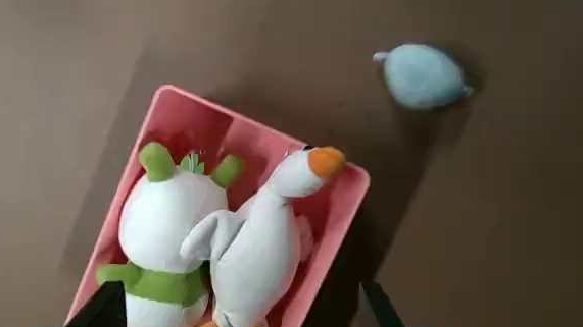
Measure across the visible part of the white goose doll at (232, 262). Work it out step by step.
Real size: about 13.4 cm
Opposite edges: (181, 244), (290, 284)
Size in the image = sqrt((290 - 181)^2 + (284 - 244)^2) = 116 px
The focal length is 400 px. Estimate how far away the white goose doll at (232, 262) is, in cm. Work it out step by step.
Depth = focal length * real size / size in the image = 400 * 13.4 / 116 = 46.2 cm
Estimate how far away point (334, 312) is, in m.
0.523
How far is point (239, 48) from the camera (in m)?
0.500
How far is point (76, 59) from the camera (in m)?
0.517
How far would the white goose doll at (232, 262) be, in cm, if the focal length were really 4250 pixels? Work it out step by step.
Depth = focal length * real size / size in the image = 4250 * 13.4 / 116 = 490.9 cm
